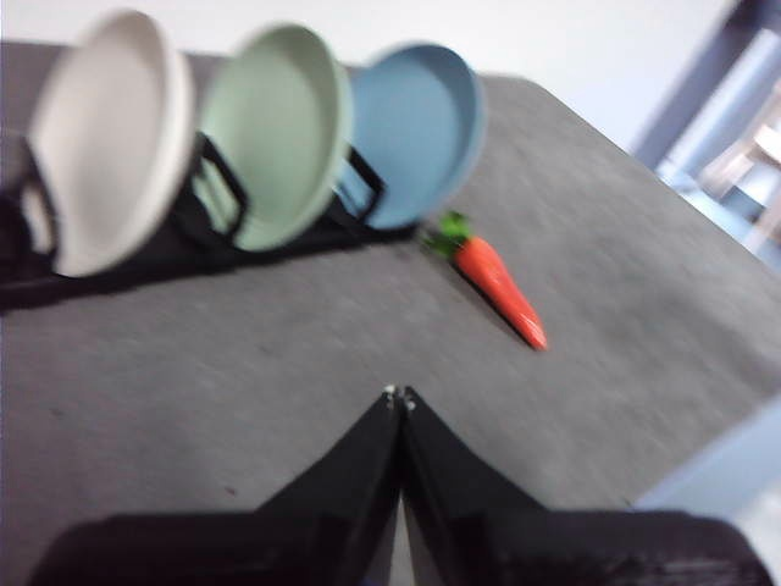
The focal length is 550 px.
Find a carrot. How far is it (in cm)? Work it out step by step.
Location: (478, 261)
Endpoints: (440, 224), (541, 324)
Apparent size = √((541 - 440)² + (324 - 224)²) = 142 px
True size ≈ 15.5 cm
Distance = focal length · true size / apparent size = 550 · 15.5 / 142 = 60.0 cm
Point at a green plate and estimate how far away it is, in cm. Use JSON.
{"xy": [277, 112], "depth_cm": 51.0}
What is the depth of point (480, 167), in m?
0.790
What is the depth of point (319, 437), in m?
0.404
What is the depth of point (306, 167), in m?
0.485
